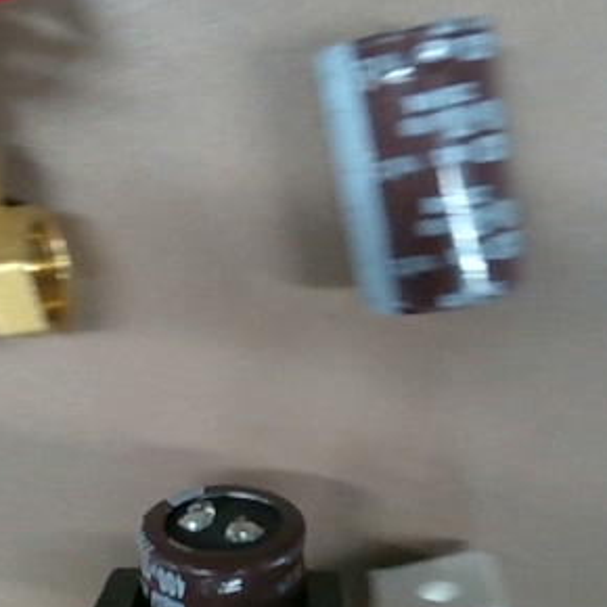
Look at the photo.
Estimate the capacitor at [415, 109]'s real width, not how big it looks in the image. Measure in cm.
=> ~2.9 centimeters.
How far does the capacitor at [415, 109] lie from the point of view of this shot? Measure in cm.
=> ~13.1 centimeters.
